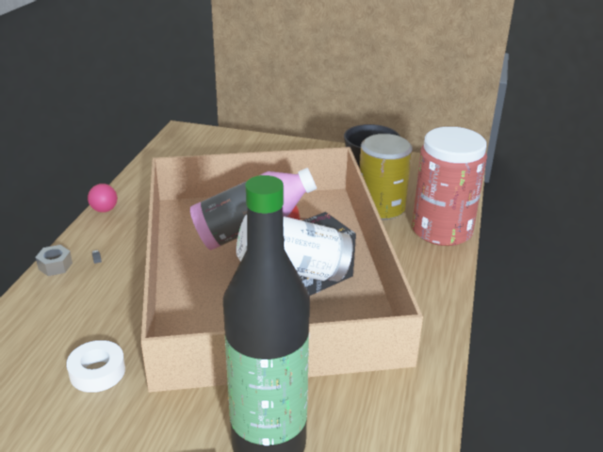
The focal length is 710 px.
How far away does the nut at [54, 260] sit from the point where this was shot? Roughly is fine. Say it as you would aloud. Nine hundred thirty-seven millimetres
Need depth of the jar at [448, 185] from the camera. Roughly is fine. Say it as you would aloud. Nine hundred fifty-two millimetres
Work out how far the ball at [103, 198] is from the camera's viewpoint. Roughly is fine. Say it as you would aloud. One thousand forty-six millimetres
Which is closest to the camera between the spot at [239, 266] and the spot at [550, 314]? The spot at [239, 266]
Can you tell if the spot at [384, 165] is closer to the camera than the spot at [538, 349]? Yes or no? Yes
